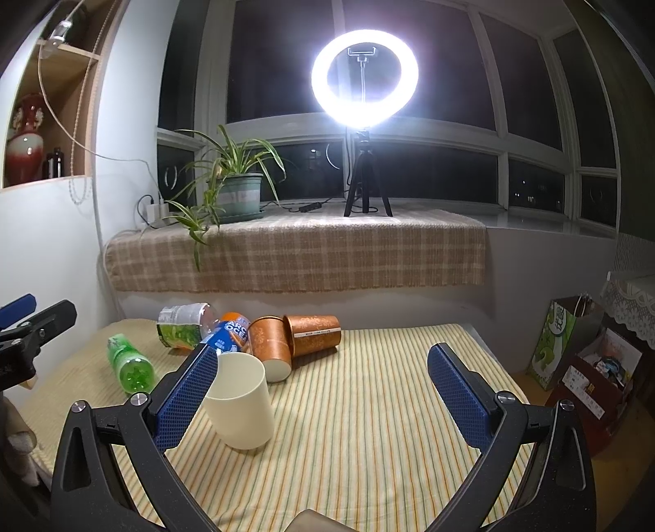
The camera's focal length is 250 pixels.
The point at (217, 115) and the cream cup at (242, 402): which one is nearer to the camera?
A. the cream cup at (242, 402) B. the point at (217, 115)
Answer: A.
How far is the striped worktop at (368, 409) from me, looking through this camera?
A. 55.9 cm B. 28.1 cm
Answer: B.
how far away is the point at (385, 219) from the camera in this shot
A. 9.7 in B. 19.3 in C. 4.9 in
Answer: B.
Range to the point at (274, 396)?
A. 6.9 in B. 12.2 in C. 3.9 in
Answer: B.
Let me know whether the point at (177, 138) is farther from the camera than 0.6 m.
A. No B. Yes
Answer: B.
